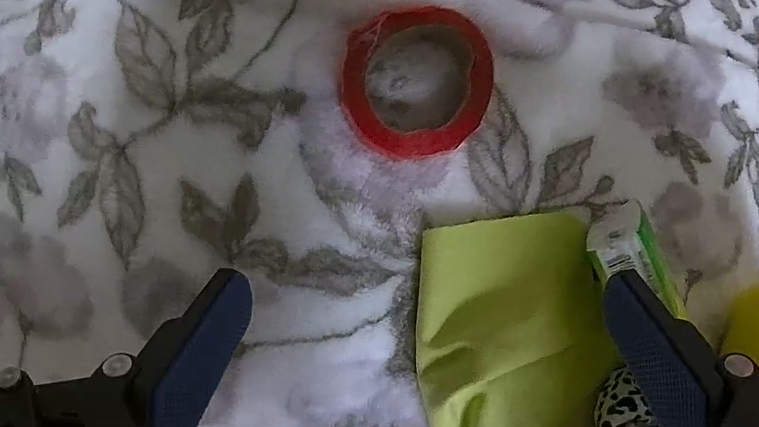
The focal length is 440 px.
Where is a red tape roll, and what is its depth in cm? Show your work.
Location: (404, 145)
Endpoints: (340, 82), (492, 82)
Size in pixels = 492 - 340 = 152 px
Physical size: about 5.4 cm
Distance = focal length * physical size / size in pixels = 440 * 5.4 / 152 = 15.6 cm
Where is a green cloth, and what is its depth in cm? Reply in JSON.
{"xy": [515, 344], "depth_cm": 13.9}
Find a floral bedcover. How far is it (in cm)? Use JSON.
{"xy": [107, 13], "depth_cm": 14.5}
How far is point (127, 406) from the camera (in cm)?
5.4
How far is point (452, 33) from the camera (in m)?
0.159
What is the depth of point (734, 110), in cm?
19.6
